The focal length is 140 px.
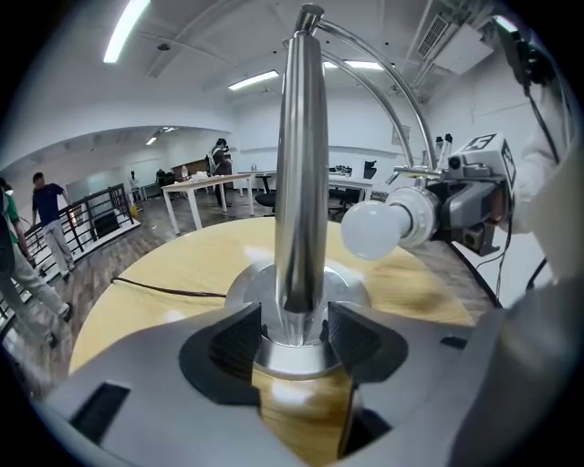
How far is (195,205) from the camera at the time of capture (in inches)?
54.04

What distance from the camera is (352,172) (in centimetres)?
146.7

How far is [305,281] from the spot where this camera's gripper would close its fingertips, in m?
0.020

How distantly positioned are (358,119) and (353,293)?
425.4cm

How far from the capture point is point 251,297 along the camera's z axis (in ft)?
0.419

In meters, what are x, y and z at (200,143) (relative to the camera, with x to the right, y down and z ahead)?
(-3.698, -3.590, 4.178)

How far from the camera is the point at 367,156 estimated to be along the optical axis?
306.5 centimetres

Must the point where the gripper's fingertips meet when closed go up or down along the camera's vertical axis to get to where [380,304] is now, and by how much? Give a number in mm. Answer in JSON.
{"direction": "down", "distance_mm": 36}

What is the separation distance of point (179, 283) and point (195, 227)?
2.334 meters

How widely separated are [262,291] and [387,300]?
0.527 ft

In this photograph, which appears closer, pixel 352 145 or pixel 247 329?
pixel 247 329

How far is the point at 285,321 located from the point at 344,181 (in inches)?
58.73

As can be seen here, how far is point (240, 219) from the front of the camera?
2.347 m

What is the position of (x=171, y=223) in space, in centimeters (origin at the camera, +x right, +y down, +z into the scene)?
(-240.7, -23.7, 214.8)

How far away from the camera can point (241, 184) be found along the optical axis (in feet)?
14.852

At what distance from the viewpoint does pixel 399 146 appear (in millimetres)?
2604

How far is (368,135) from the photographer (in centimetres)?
280.8

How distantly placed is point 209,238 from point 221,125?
498.1 centimetres

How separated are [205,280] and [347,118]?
169.49 inches

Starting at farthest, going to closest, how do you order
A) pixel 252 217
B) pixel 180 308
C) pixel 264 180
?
pixel 252 217 > pixel 264 180 > pixel 180 308

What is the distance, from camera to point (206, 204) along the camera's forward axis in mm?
3227

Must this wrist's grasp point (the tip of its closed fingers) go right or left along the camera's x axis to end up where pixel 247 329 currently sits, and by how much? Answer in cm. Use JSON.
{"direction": "left", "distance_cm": 4.1}

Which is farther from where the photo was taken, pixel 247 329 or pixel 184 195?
pixel 184 195

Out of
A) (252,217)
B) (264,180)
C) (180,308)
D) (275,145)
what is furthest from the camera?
(275,145)

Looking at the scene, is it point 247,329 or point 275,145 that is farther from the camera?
point 275,145

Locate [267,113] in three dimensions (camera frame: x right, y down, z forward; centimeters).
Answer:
(-80.7, -363.7, 328.3)

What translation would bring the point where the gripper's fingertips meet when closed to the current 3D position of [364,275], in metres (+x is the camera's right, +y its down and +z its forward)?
(0.101, 0.011, 0.088)
